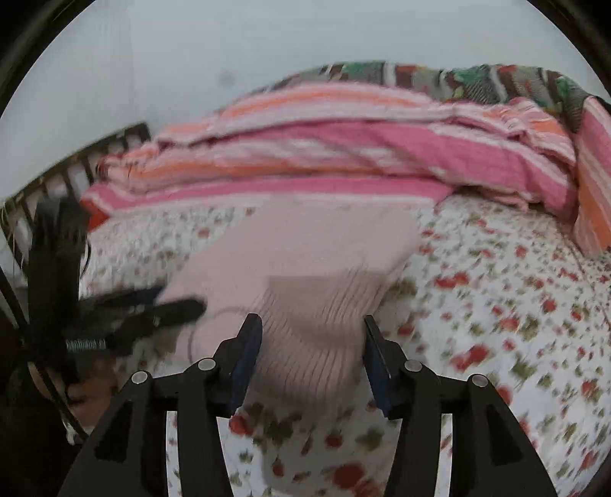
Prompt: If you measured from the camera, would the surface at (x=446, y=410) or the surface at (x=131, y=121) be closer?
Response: The surface at (x=446, y=410).

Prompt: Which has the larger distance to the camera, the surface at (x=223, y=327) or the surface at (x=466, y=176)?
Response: The surface at (x=466, y=176).

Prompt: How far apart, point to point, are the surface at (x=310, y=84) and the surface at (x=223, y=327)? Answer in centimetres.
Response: 53.5cm.

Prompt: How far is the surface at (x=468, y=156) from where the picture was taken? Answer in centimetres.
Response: 30.6cm.

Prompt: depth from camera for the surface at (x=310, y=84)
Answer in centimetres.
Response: 43.1cm.

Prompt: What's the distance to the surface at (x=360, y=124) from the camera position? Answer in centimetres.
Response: 36.0cm.

